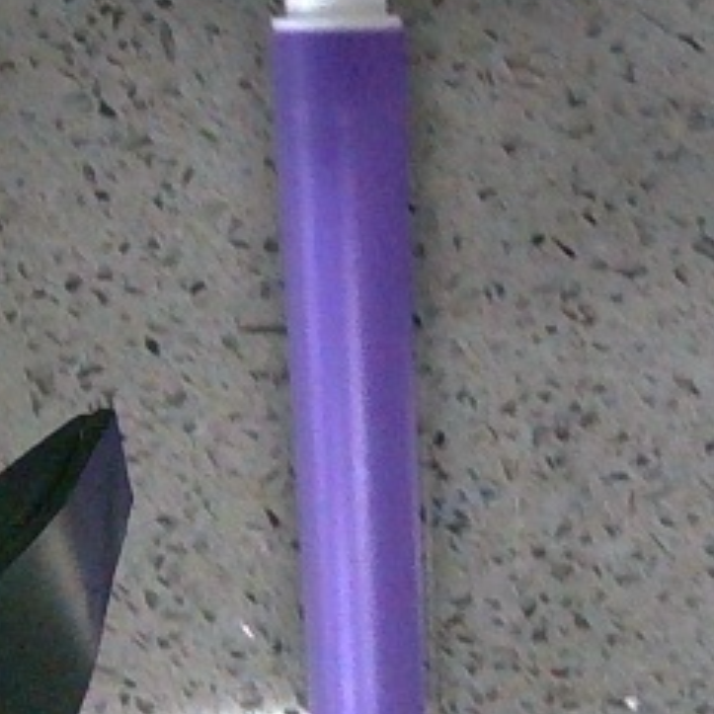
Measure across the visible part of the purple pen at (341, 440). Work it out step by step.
Real span ≈ 1.4 cm
Edges: (296, 442), (414, 438)
Apparent span = √((414 - 296)² + (442 - 438)²) = 118 px
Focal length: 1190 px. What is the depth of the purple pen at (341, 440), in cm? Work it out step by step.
Depth = focal length × real span / apparent span = 1190 × 1.4 / 118 = 14.1 cm
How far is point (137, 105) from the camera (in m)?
0.147
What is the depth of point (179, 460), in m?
0.155
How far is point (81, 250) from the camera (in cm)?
15.1
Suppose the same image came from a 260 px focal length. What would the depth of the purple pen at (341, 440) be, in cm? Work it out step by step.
Depth = focal length × real span / apparent span = 260 × 1.4 / 118 = 3.1 cm
